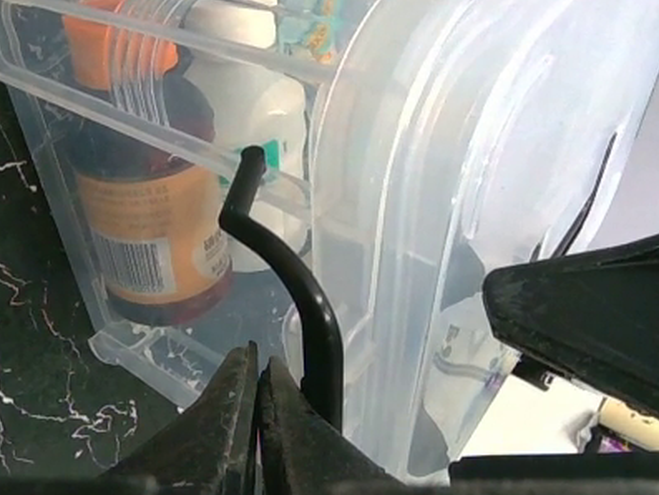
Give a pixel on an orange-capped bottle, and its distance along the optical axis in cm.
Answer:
(136, 221), 18.6 cm

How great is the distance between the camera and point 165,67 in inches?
5.46

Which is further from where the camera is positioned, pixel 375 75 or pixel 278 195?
pixel 278 195

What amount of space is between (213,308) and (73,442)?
10.3cm

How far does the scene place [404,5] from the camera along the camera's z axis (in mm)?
103

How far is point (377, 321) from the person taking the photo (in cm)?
11.9

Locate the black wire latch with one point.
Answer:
[302,289]

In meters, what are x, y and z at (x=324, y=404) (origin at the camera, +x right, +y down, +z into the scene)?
(-0.001, 0.027, 0.113)

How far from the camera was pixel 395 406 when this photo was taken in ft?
0.433

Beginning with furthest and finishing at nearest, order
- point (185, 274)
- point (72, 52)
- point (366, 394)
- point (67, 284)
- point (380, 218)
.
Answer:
point (67, 284)
point (185, 274)
point (72, 52)
point (366, 394)
point (380, 218)

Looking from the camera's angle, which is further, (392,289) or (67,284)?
(67,284)

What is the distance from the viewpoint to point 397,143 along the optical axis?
0.329 feet

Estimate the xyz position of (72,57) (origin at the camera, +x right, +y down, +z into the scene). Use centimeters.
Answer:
(-6.1, -4.5, 15.1)

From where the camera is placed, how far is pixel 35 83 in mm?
160

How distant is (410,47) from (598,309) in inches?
2.65

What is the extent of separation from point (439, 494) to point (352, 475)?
4.8cm

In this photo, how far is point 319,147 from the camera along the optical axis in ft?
0.350

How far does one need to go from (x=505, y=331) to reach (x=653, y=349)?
0.026 m

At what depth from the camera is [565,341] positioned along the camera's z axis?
0.129 m
